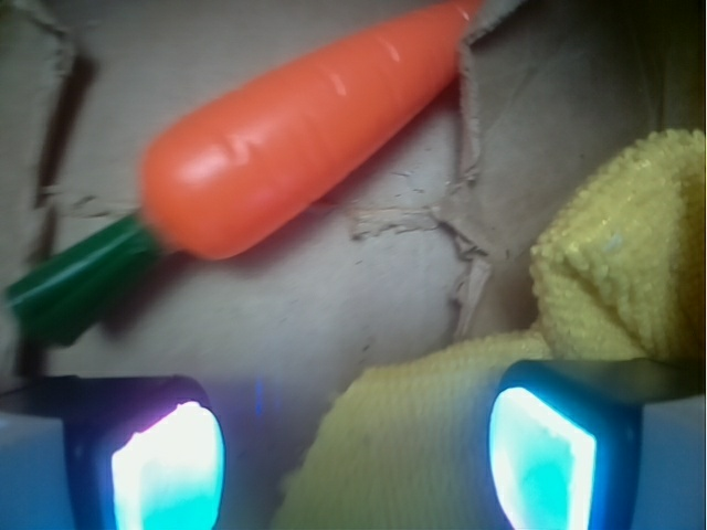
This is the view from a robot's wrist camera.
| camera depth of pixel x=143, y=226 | 7 cm |
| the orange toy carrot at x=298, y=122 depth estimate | 7 cm |
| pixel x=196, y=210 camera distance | 7 cm |
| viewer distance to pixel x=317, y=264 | 9 cm |
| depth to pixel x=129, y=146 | 9 cm |
